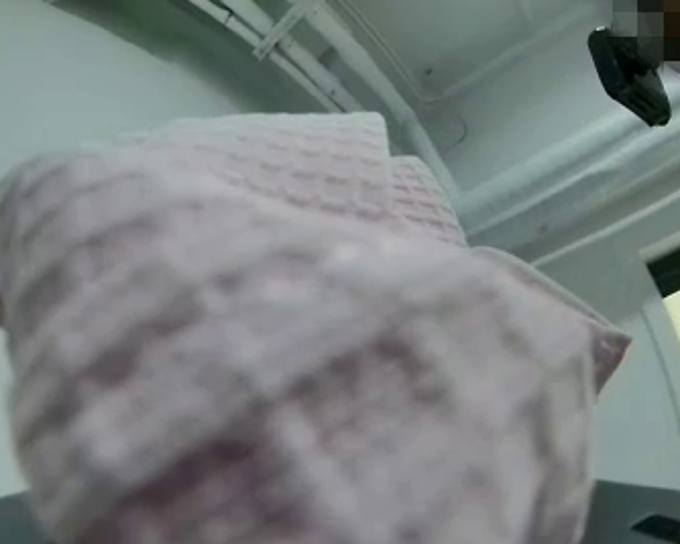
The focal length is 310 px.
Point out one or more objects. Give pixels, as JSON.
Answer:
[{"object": "pink waffle cloth", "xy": [306, 465]}]

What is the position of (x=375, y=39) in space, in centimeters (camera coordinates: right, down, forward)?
(22.2, -127.9, 149.7)

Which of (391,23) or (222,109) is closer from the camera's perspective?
(222,109)

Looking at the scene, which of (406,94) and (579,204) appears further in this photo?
(406,94)

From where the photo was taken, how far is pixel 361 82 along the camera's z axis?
5.593 feet

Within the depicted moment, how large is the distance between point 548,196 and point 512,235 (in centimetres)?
20.7

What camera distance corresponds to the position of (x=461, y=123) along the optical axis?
5.708 feet

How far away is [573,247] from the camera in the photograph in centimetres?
128.3

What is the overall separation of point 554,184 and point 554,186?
0.442 feet

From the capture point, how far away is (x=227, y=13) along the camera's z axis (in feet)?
3.193

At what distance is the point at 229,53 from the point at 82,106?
1.056 m

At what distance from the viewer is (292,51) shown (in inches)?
45.66

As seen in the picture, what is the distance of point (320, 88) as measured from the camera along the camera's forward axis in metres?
1.328

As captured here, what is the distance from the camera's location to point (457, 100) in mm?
1825

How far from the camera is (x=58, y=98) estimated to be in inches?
23.56

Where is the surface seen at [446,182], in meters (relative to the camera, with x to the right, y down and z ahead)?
(0.443, -0.371, 1.237)

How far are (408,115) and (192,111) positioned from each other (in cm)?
104.4
